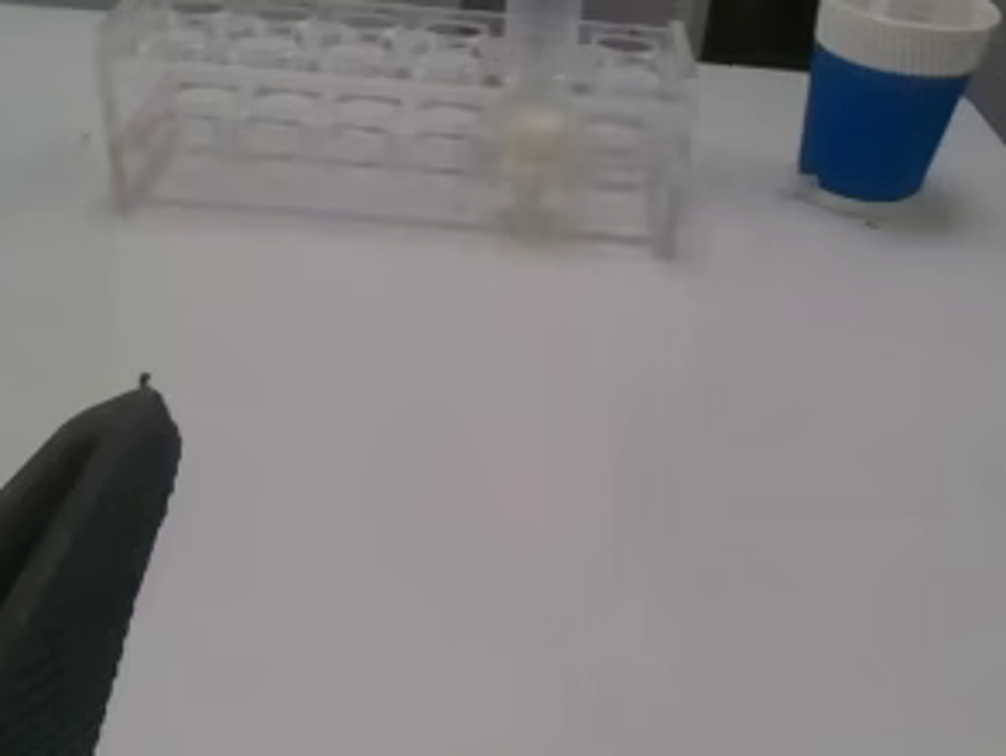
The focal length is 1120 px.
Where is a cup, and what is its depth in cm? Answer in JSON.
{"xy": [891, 63], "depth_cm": 46.5}
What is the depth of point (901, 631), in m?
0.316
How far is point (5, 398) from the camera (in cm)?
36.5
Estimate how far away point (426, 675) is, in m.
0.290
